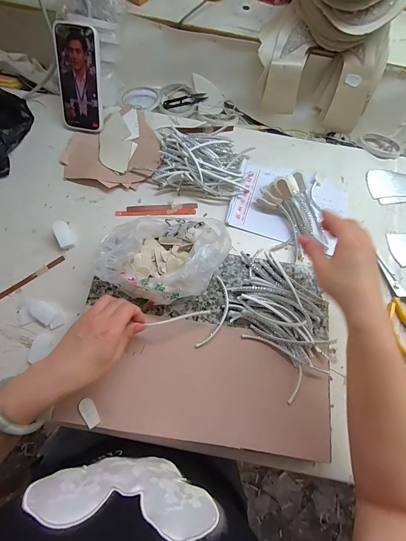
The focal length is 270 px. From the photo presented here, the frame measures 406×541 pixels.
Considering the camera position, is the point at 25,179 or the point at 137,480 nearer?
the point at 137,480

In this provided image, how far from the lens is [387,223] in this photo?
0.512 metres

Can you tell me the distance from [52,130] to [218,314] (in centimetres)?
50.9

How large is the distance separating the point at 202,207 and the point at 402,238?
38.0 cm

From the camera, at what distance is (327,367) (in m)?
0.393

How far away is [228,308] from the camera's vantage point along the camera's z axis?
16.03 inches

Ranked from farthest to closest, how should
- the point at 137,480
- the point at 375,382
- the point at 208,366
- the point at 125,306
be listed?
the point at 208,366
the point at 125,306
the point at 375,382
the point at 137,480

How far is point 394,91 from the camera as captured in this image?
55.5 cm

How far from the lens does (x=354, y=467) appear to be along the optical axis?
303 mm

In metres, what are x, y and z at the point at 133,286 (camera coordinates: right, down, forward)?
(-0.104, 0.023, 0.399)

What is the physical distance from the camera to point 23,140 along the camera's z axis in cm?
54.4

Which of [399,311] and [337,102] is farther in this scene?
[337,102]

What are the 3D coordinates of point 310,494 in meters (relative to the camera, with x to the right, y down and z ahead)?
(0.386, 0.808, 0.963)

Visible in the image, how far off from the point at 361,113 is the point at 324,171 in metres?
0.143

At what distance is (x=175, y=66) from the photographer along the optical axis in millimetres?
610

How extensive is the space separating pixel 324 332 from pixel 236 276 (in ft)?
0.527

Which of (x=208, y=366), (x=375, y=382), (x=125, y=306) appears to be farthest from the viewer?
(x=208, y=366)

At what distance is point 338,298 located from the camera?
0.293 m

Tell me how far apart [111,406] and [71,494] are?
0.503 ft

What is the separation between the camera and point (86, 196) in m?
0.507

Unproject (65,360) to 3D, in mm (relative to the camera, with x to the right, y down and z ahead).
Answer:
(-154, 100, 298)

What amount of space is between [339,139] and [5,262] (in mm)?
734

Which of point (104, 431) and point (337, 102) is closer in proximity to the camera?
point (104, 431)
